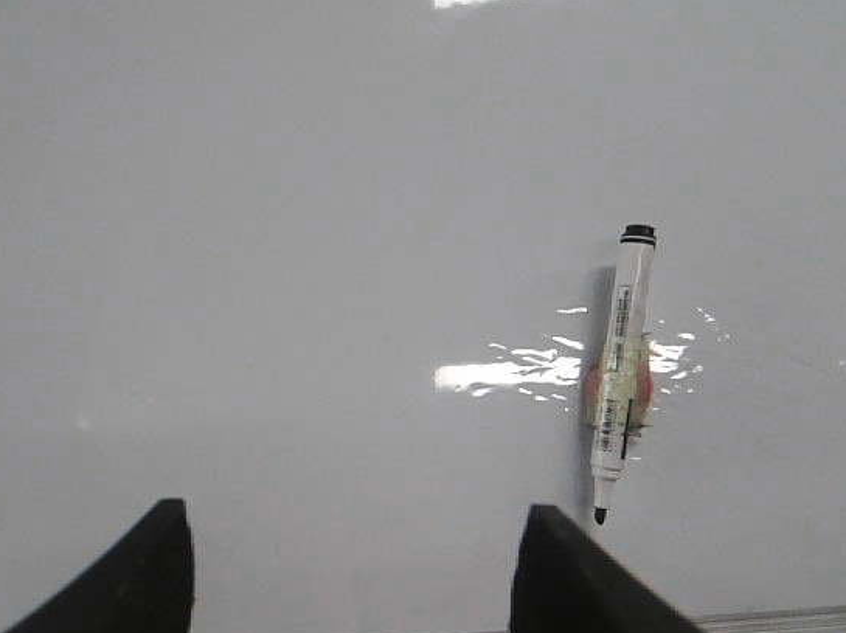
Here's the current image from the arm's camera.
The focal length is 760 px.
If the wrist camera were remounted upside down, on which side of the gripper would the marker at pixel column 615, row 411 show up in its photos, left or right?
left
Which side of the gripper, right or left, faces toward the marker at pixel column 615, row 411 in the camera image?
right
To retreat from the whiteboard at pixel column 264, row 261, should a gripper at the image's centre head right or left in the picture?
right
